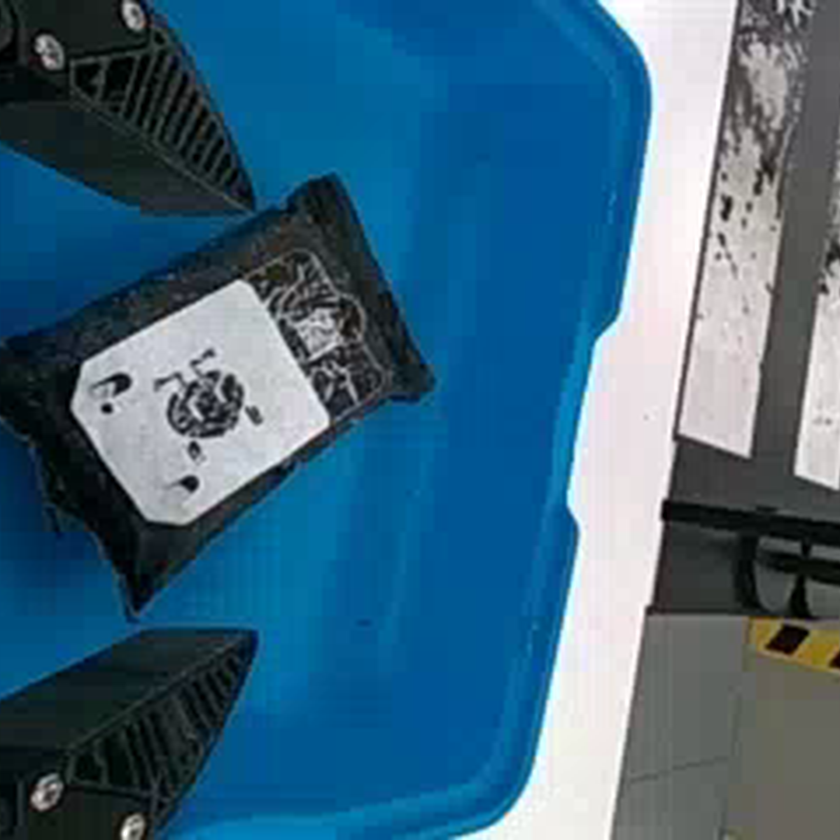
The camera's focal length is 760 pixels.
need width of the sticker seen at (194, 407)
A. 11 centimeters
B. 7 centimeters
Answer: B.
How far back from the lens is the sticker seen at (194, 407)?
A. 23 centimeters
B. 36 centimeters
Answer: A.
